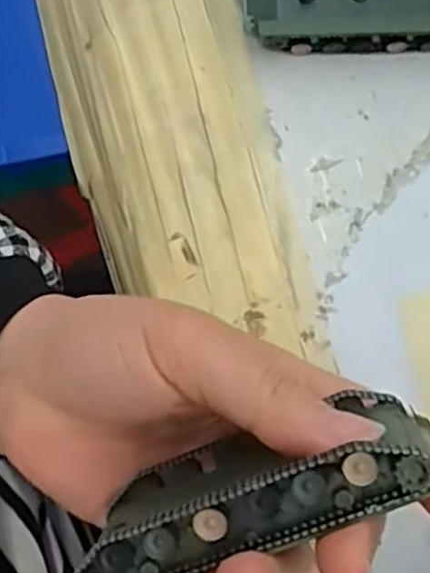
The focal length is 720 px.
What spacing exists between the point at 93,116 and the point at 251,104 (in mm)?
62

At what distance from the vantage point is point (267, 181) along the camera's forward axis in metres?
0.277

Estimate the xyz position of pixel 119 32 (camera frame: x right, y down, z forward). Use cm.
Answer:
(-3.8, -10.1, 28.1)

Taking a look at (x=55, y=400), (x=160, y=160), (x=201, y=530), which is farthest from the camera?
(x=160, y=160)

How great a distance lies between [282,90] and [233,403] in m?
0.147

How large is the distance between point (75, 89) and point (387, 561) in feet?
0.695

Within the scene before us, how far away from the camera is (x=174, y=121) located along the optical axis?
10.77 inches

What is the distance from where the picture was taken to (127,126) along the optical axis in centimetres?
27.6

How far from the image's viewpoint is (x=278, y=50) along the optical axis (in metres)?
0.283

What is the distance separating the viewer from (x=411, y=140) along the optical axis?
0.916 feet

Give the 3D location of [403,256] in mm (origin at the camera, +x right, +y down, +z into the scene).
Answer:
(71, -12, 274)

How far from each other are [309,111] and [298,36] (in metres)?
0.029

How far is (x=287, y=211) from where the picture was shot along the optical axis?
0.904ft

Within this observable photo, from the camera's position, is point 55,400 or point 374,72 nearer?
point 55,400

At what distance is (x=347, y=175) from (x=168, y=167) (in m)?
0.069

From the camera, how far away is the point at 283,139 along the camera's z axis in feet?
0.920

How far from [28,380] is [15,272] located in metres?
0.051

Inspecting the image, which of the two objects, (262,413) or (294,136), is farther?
(294,136)

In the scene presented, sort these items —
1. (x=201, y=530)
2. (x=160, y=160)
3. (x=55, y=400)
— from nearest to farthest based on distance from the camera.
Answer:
1. (x=201, y=530)
2. (x=55, y=400)
3. (x=160, y=160)

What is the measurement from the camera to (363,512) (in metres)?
0.169

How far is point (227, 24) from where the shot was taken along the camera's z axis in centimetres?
28.4

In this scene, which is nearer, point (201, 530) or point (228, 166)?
point (201, 530)

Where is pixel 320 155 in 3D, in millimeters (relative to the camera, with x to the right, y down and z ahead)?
(41, -51, 280)
